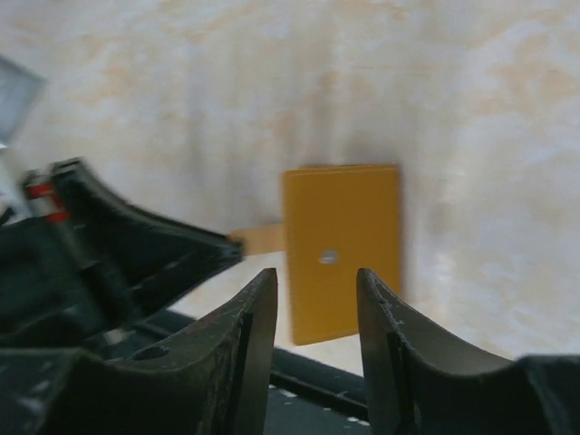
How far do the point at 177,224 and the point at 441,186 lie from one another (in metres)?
0.173

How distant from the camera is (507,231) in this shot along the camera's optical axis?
0.723 feet

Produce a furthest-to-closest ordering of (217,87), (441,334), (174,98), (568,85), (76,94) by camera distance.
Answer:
(76,94) → (174,98) → (217,87) → (568,85) → (441,334)

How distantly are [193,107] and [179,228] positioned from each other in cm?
12.8

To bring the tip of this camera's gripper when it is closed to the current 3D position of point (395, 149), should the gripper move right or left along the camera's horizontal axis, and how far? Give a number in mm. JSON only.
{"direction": "right", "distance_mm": 59}

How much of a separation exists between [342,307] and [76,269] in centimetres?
14.7

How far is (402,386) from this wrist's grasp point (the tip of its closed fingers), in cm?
8.8

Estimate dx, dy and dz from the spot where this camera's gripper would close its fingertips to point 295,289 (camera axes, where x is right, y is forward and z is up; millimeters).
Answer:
(-7, 81, -21)

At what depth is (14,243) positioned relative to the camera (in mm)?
208

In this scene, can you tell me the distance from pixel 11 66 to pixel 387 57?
7.92 inches

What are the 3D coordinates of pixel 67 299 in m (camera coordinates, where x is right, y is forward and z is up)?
(-0.118, 0.219, -0.044)

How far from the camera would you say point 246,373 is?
84mm

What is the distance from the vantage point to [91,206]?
8.93 inches

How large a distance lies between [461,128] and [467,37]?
0.052m

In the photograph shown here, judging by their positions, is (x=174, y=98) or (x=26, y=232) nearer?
(x=26, y=232)

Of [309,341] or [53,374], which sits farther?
[309,341]

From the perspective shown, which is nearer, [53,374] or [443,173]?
[53,374]

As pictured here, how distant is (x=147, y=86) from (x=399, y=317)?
1.127 feet

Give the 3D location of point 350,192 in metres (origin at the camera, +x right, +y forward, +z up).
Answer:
(0.036, 0.229, 0.015)

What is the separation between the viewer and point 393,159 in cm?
25.2

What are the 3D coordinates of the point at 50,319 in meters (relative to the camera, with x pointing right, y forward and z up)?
(-0.127, 0.220, -0.054)

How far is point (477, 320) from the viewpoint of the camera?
0.772ft

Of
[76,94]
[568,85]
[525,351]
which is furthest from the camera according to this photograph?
[76,94]

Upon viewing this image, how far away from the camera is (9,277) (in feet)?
0.689

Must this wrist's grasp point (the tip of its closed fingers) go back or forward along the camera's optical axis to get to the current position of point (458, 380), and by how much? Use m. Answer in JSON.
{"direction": "back", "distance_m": 0.108}

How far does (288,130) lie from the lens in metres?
0.292

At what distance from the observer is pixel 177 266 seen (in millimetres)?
262
